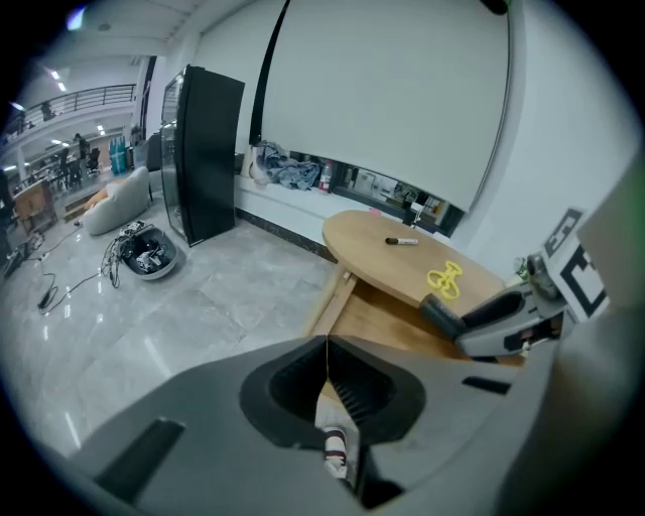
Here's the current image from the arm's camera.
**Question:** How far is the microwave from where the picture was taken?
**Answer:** The camera can't see the microwave from here.

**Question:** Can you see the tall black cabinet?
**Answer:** yes

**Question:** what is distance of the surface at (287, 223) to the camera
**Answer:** about 42 in

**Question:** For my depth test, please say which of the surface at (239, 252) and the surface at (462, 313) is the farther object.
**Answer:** the surface at (239, 252)

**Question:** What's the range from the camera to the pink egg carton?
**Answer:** This photo doesn't show any pink egg carton.

